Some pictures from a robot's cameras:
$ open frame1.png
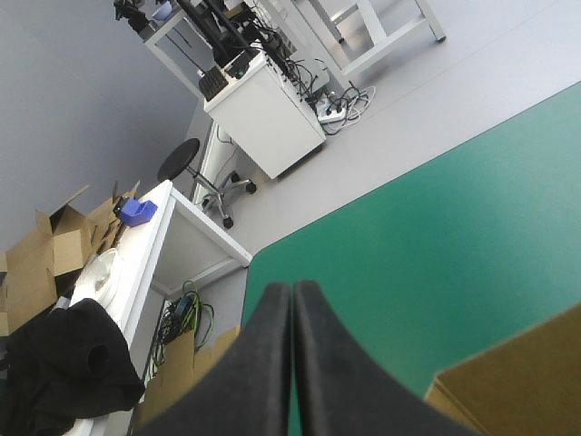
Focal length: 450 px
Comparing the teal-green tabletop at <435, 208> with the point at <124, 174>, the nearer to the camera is the teal-green tabletop at <435, 208>.
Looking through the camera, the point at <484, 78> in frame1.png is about two hundred eleven centimetres away.
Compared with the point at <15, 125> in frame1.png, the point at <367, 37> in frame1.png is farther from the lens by forty-six centimetres.
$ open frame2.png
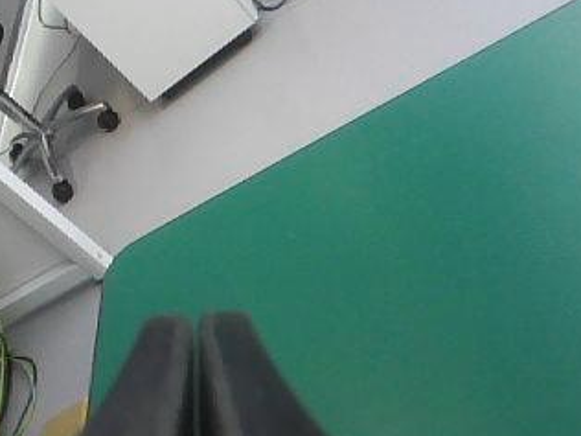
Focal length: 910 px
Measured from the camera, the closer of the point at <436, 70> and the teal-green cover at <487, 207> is the teal-green cover at <487, 207>.
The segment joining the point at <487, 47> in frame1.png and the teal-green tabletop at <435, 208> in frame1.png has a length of two hundred one centimetres.
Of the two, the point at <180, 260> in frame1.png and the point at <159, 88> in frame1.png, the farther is the point at <159, 88> in frame1.png.
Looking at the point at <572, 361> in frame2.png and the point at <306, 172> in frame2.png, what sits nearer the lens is the point at <572, 361> in frame2.png.
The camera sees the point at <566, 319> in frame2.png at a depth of forty-seven centimetres.
